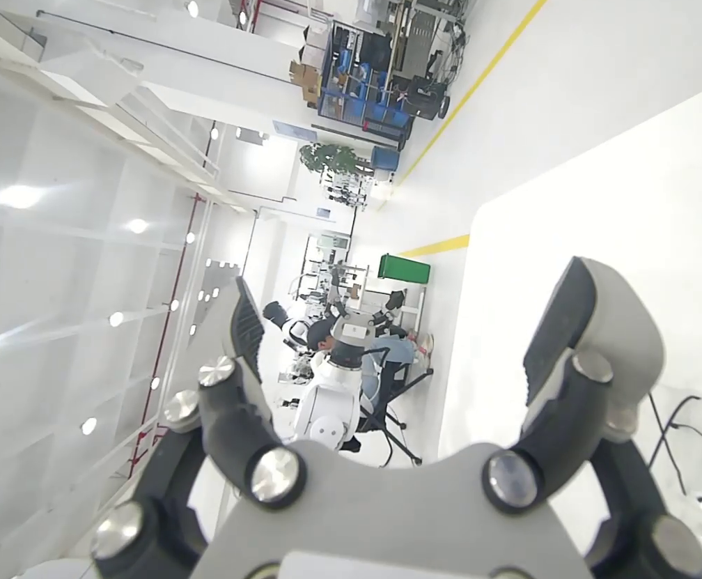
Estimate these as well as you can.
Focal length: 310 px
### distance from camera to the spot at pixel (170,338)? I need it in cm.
692.2 cm

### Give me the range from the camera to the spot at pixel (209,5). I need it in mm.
5027 mm

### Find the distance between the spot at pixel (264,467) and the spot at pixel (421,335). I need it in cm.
293.9 cm

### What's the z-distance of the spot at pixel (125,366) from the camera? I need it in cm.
589.2 cm

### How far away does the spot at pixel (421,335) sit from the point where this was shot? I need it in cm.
289.3 cm

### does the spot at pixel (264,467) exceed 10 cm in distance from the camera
no

